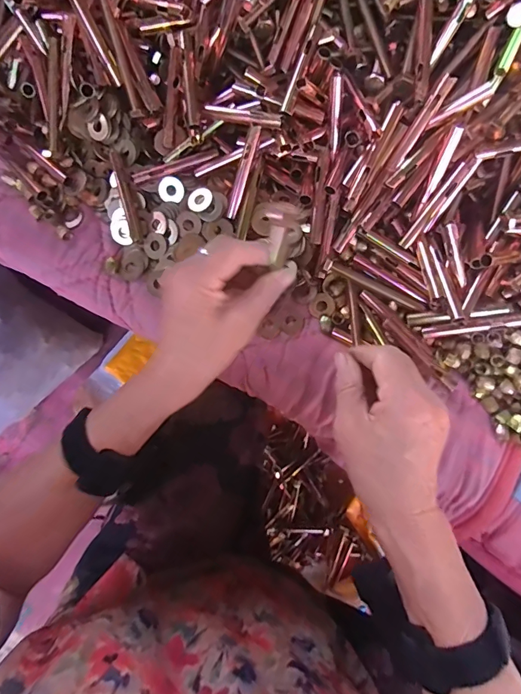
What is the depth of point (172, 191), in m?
0.395
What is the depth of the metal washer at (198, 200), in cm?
39.0
